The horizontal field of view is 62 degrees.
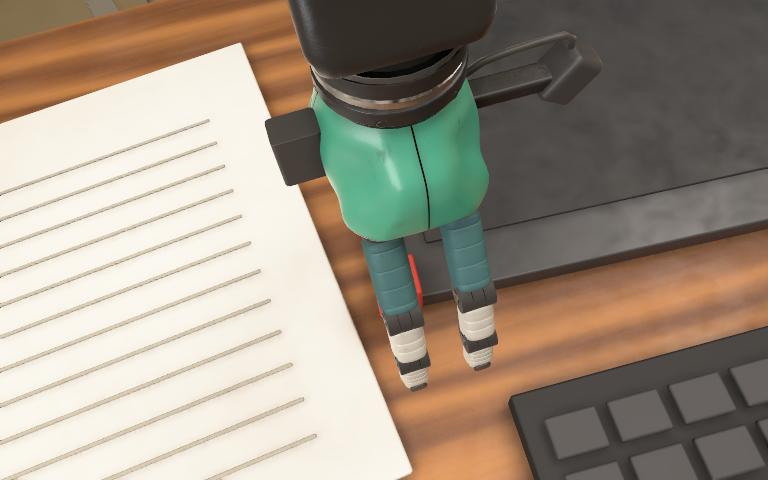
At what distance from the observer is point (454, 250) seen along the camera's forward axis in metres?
0.289

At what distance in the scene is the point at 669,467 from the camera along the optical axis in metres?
0.375

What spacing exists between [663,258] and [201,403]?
13.57 inches

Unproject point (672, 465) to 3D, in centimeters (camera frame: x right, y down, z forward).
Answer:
(17.1, 13.4, 37.5)

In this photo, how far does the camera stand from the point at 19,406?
1.442ft

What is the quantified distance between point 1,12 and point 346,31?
1.587 metres

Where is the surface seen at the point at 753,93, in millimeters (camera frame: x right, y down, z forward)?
(292, -116, 501)

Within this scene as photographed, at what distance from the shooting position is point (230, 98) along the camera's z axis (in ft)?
1.826

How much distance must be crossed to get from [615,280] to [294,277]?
0.769ft

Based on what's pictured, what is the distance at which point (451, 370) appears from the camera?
436 millimetres

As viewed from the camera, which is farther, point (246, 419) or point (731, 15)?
point (731, 15)

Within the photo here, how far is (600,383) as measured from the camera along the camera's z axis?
407 mm

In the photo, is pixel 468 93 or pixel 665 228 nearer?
pixel 468 93

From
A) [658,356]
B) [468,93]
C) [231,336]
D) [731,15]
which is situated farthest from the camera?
[731,15]

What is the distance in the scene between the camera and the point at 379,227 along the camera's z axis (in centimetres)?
26.0

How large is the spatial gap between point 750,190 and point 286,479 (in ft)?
1.266

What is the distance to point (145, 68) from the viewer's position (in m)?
0.589

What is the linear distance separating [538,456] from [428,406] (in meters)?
0.078

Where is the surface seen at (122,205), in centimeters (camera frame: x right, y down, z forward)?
(-21.1, -2.8, 51.2)

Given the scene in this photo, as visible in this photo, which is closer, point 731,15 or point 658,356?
point 658,356

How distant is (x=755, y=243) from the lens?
1.522ft

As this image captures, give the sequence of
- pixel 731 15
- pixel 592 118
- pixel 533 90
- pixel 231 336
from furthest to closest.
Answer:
pixel 731 15 > pixel 592 118 > pixel 231 336 > pixel 533 90

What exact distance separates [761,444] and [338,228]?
1.036ft
